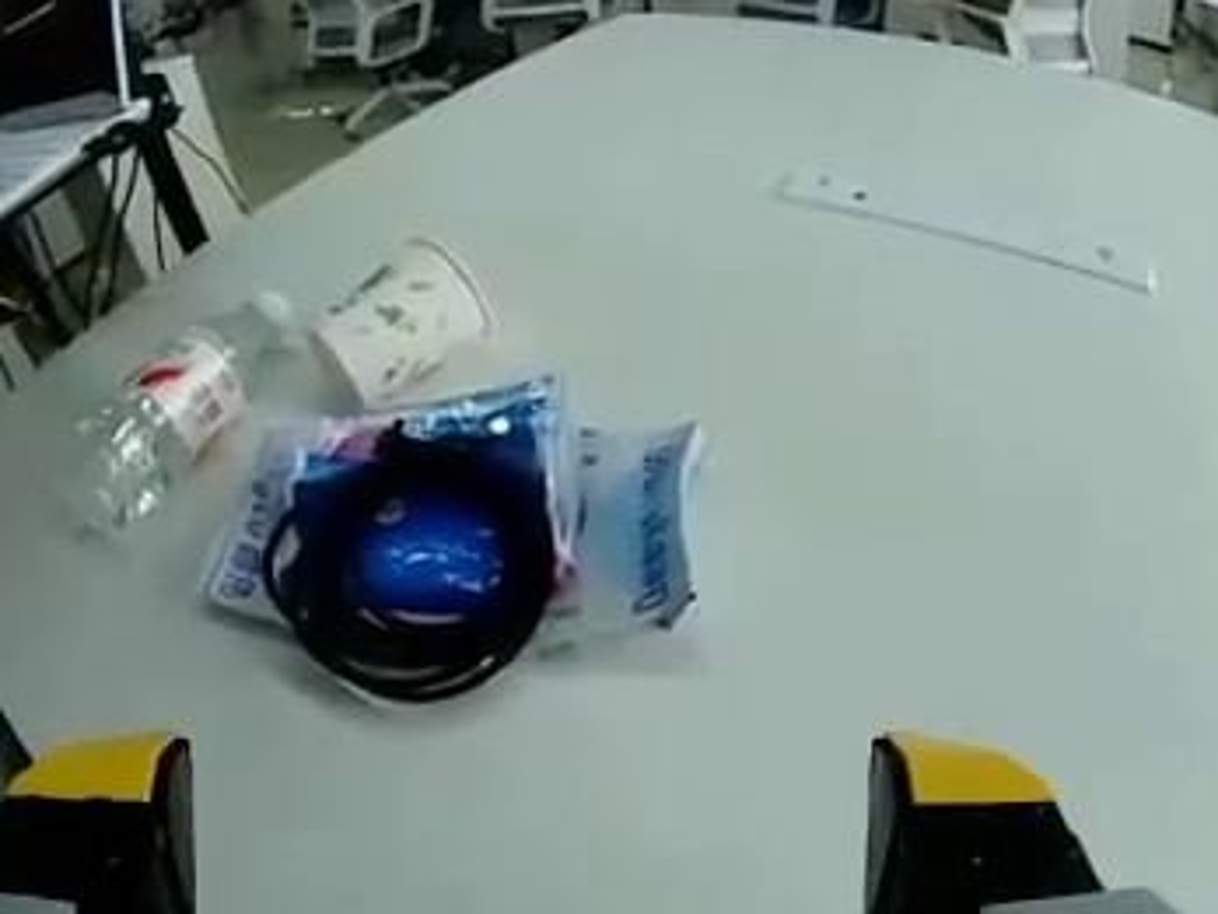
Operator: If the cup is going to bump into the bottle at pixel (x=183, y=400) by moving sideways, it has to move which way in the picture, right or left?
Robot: left
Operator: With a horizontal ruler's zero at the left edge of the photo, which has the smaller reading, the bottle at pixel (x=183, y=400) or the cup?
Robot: the bottle
